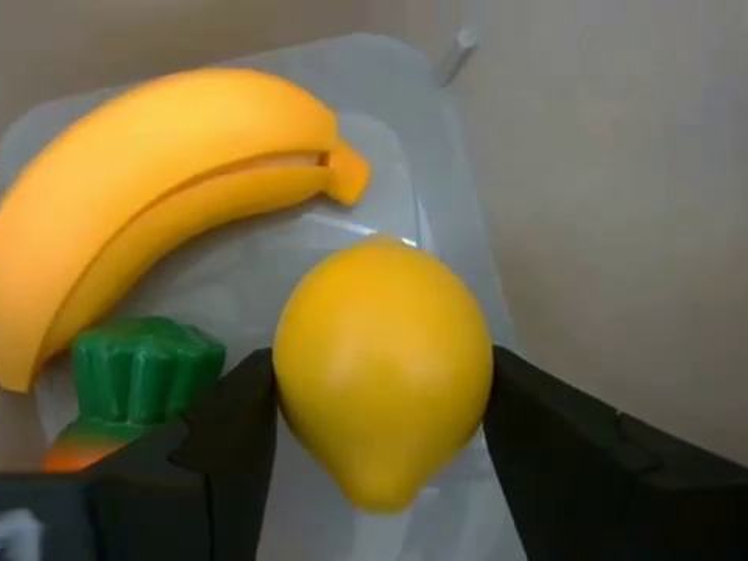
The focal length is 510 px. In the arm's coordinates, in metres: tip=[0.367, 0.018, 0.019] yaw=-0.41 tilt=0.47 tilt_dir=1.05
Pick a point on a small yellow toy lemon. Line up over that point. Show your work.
Small yellow toy lemon: pixel (384, 345)
Going straight down, the gripper lands at: (379, 369)
Error right in the image ~ -0.003 m
Error up in the image ~ 0.005 m
Image right, in the arm's axes = (cos(yaw), sin(yaw)) = (cos(-0.41), sin(-0.41)) = (0.917, -0.399)
Image up, in the arm's axes = (-sin(yaw), cos(yaw)) = (0.399, 0.917)
Move = error right * image right + error up * image up = -0.003 * (0.917, -0.399) + 0.005 * (0.399, 0.917) = (-0.001, 0.006) m
Target = tip + move = (0.367, 0.018) + (-0.001, 0.006) = (0.366, 0.024) m
Distance to move = sqrt((-0.001)**2 + 0.006**2) = 0.006 m
Lined up to begin with (within 0.02 m)? 0.006 < 0.02, so yes
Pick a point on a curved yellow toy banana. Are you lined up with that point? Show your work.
Curved yellow toy banana: pixel (211, 148)
Going straight down, the gripper lands at: (379, 369)
Error right in the image ~ -0.035 m
Error up in the image ~ 0.045 m
Image right, in the arm's axes = (cos(yaw), sin(yaw)) = (cos(-0.41), sin(-0.41)) = (0.917, -0.399)
Image up, in the arm's axes = (-sin(yaw), cos(yaw)) = (0.399, 0.917)
Move = error right * image right + error up * image up = -0.035 * (0.917, -0.399) + 0.045 * (0.399, 0.917) = (-0.014, 0.055) m
Target = tip + move = (0.367, 0.018) + (-0.014, 0.055) = (0.353, 0.073) m
Distance to move = sqrt((-0.014)**2 + 0.055**2) = 0.057 m
Lined up (within 0.02 m)? 0.057 >= 0.02, so no
